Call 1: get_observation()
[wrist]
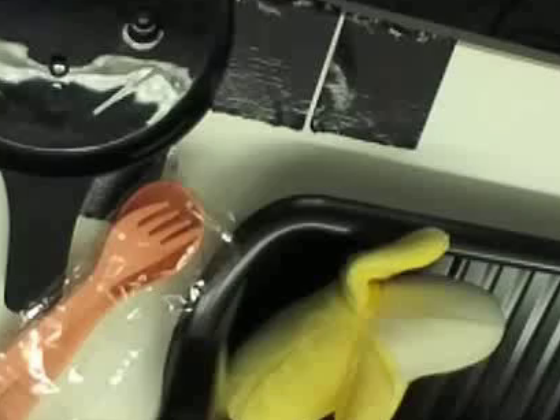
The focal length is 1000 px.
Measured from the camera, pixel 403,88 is 42.8 cm away.
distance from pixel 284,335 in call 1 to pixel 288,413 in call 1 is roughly 3.5 cm
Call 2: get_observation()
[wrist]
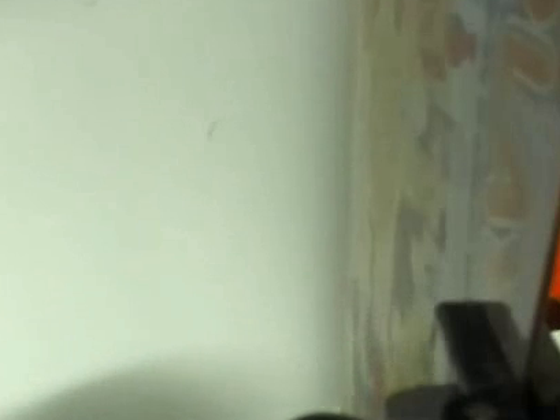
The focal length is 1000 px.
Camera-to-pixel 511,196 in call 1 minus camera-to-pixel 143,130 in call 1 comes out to 7.4 cm.
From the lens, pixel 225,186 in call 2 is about 35.9 cm away.
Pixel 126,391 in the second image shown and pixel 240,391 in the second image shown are 4.2 cm apart.
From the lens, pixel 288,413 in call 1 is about 43.1 cm away.
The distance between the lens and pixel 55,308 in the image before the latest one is 42.6 cm.
